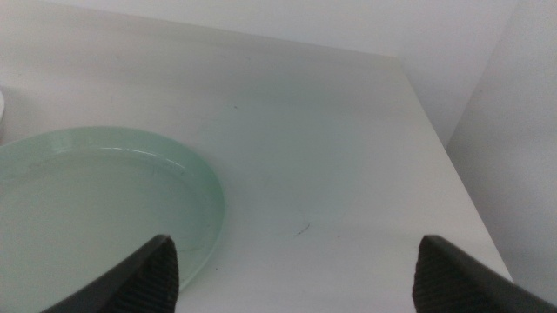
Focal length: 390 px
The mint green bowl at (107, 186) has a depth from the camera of 31 cm.
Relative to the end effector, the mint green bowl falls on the left.
